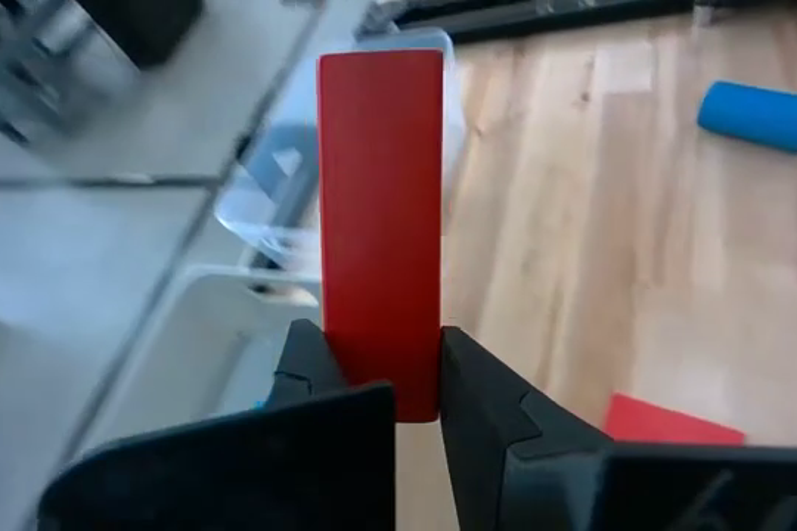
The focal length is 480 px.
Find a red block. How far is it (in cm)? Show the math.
Pixel: (378, 86)
Edges: (322, 236), (440, 236)
Size in the image = 440 - 322 = 118 px
True size ≈ 2.3 cm
Depth = focal length * true size / size in the image = 480 * 2.3 / 118 = 9.4 cm
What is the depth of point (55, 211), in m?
2.530
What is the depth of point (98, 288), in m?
2.028
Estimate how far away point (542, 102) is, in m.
0.399
